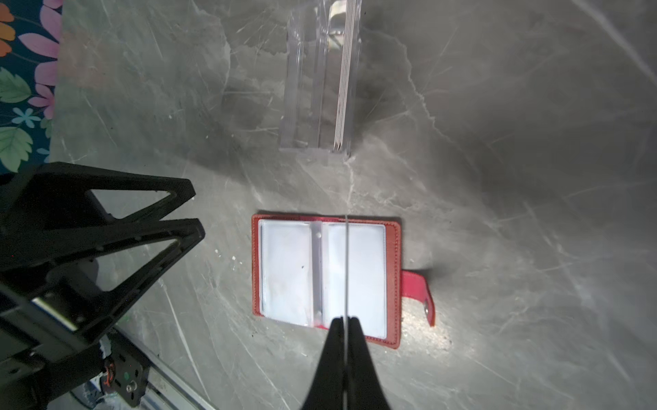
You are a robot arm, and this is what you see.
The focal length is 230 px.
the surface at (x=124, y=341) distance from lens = 0.346 m.
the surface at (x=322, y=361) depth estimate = 0.069 m.
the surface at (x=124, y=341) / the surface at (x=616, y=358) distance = 0.554 m.
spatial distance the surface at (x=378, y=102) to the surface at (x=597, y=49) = 0.146 m.
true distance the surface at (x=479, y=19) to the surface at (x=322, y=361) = 0.229 m.
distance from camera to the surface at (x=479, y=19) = 0.174 m.
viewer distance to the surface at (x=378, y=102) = 0.203 m.
